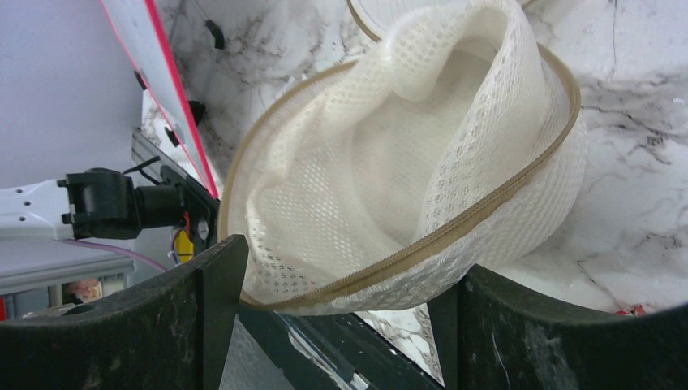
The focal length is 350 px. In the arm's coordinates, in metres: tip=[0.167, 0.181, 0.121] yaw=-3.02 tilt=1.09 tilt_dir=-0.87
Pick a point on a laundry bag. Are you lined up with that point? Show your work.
Laundry bag: pixel (405, 148)
Going straight down, the gripper lands at: (354, 236)
Gap right in the picture ~ 0.006 m
Gap up in the picture ~ 0.042 m
Picture right, in the arm's axes = (cos(yaw), sin(yaw)) = (cos(-3.02), sin(-3.02)) = (-0.993, -0.121)
Picture up, in the arm's axes = (-sin(yaw), cos(yaw)) = (0.121, -0.993)
Move = gap right * picture right + gap up * picture up = 0.006 * (-0.993, -0.121) + 0.042 * (0.121, -0.993) = (-0.001, -0.042) m
New position = tip + move = (0.167, 0.181) + (-0.001, -0.042) = (0.166, 0.139) m
Length of the move = sqrt((-0.001)**2 + (-0.042)**2) = 0.042 m
Lined up (within 0.02 m)? 0.042 >= 0.02, so no
